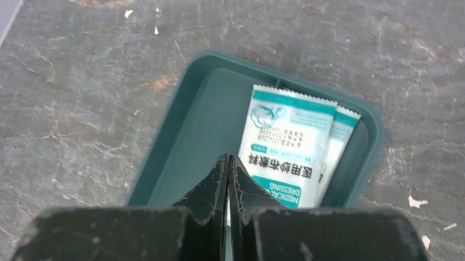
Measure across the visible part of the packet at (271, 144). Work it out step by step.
Actual size ≈ 5.8 cm
Opposite edges: (242, 138), (323, 156)
Apparent size = sqrt((323 - 242)^2 + (156 - 138)^2) = 83 px
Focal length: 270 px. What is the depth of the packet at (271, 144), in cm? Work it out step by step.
Distance from the camera = focal length * actual size / apparent size = 270 * 5.8 / 83 = 18.9 cm
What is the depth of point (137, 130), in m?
0.264
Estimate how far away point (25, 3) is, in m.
0.358
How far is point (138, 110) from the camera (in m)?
0.267
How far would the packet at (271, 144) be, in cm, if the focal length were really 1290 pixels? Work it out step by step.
Distance from the camera = focal length * actual size / apparent size = 1290 * 5.8 / 83 = 90.1 cm
